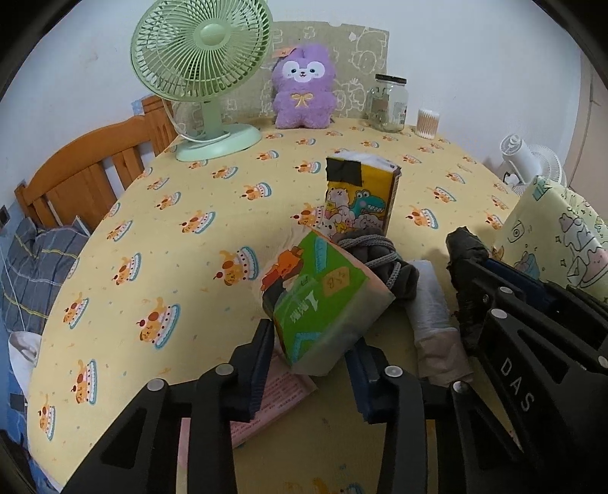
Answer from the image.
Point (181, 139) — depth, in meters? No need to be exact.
0.46 meters, roughly.

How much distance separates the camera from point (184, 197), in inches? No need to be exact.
Approximately 10 inches.

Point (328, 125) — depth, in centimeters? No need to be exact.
I'd say 44 centimeters.

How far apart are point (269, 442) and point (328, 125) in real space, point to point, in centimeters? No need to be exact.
Looks like 53 centimeters.

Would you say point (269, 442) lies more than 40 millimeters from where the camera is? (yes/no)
yes

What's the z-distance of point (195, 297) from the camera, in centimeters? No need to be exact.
Approximately 16 centimeters.

